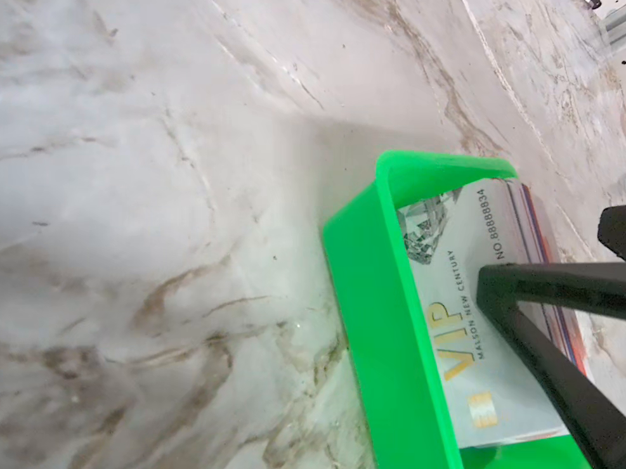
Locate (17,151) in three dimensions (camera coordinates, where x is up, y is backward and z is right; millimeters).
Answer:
(18, -108, -69)

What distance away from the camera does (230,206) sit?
13.8 centimetres

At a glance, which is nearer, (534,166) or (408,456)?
(408,456)

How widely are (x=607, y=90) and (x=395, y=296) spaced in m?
0.510

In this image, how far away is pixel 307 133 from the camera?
16.8 centimetres

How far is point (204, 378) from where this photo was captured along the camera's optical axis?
0.119 metres

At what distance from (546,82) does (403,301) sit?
32.4 cm

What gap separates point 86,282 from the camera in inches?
4.27

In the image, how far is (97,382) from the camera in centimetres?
10.4

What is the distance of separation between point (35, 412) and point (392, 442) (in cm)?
9.8

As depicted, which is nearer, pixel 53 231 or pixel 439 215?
pixel 53 231

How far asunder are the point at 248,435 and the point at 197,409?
17 millimetres

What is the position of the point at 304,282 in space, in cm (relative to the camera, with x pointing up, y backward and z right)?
(-1.6, -14.8, -0.2)

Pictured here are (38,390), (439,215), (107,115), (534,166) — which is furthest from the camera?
(534,166)

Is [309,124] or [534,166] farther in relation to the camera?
[534,166]

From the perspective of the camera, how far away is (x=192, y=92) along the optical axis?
142 mm

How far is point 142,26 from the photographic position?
0.137 metres

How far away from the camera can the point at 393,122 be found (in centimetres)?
20.5

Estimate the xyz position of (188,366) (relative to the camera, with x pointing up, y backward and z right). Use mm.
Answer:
(-34, -117, -33)

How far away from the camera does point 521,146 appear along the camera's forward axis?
0.955 feet

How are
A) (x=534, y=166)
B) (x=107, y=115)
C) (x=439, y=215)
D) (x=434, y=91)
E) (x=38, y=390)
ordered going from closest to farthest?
(x=38, y=390) < (x=107, y=115) < (x=439, y=215) < (x=434, y=91) < (x=534, y=166)
